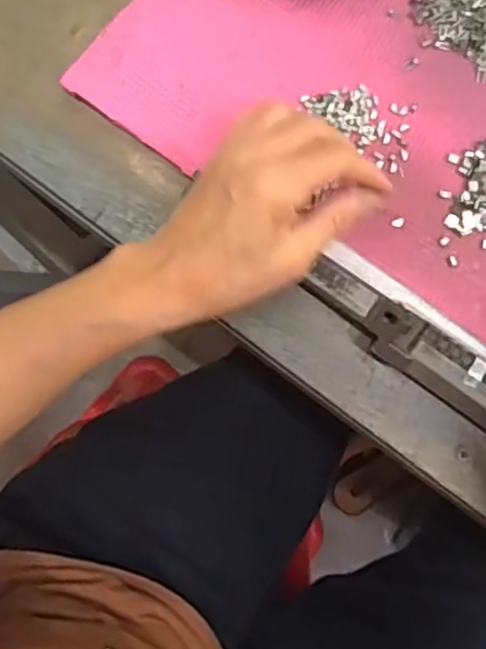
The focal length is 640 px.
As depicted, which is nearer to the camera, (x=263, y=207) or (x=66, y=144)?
(x=263, y=207)

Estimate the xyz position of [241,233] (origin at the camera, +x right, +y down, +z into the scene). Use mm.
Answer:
(-1, -45, 306)

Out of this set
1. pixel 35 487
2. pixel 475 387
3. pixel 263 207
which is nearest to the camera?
pixel 263 207

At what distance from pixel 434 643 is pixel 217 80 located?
0.453 meters

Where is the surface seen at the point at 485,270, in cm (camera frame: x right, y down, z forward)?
(14.4, -3.5, 38.7)

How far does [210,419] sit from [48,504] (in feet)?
0.485

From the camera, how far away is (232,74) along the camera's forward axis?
0.391 meters

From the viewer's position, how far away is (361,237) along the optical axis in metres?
0.385

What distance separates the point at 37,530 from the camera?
0.547m

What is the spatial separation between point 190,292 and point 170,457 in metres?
0.306

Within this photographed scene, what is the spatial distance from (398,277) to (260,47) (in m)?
0.171

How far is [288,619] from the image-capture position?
587mm

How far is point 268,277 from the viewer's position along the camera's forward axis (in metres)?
0.322

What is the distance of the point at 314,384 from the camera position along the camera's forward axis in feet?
1.294

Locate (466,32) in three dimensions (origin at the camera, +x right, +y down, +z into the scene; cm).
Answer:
(14.7, -19.0, 39.0)

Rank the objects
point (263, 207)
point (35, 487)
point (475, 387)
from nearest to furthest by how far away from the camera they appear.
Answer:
point (263, 207)
point (475, 387)
point (35, 487)

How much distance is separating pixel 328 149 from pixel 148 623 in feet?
1.063

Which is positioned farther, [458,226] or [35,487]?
[35,487]

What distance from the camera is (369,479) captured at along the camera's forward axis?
106.4cm

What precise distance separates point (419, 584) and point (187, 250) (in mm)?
396

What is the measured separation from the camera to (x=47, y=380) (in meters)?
0.331

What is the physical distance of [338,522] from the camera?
1.066 metres

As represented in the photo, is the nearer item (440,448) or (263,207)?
(263,207)
